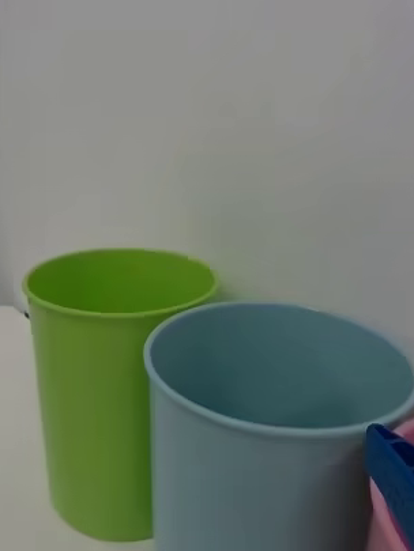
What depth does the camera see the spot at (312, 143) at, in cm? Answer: 40.3 centimeters, roughly.
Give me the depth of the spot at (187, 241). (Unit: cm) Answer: Maybe 53.5 centimeters.
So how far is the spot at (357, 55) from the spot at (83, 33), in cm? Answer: approx 35.4 centimeters
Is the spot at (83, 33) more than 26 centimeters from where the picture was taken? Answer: Yes
